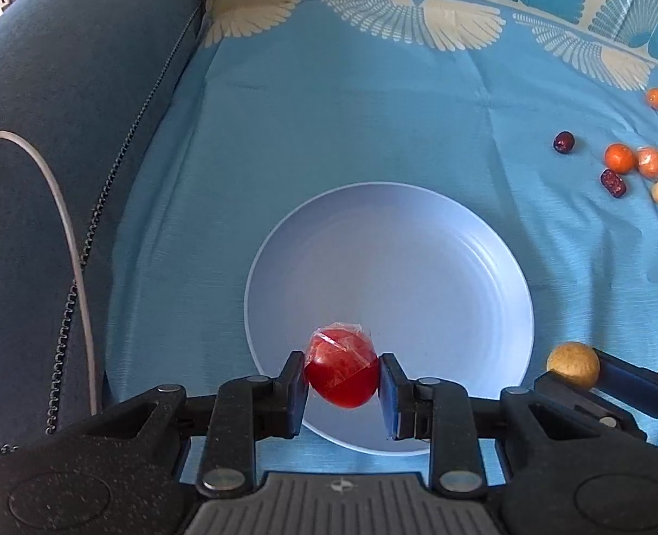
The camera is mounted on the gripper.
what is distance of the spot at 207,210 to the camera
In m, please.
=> roughly 0.307m
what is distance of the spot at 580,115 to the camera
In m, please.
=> roughly 0.399m
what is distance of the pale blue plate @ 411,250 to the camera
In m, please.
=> roughly 0.298m
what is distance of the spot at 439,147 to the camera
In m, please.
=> roughly 0.364m
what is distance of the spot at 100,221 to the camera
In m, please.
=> roughly 0.268m
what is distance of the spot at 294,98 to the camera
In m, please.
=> roughly 0.383m
